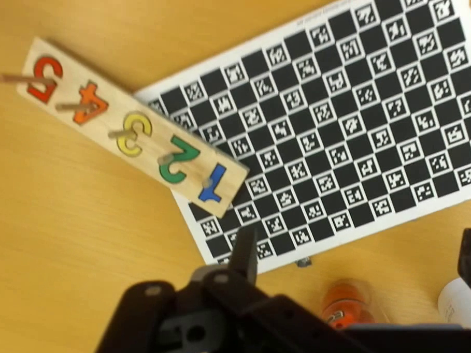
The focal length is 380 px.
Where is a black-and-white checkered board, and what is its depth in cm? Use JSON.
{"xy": [347, 102], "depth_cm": 33.2}
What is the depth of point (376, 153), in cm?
34.1
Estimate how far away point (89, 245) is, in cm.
39.8
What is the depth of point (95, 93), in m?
0.334
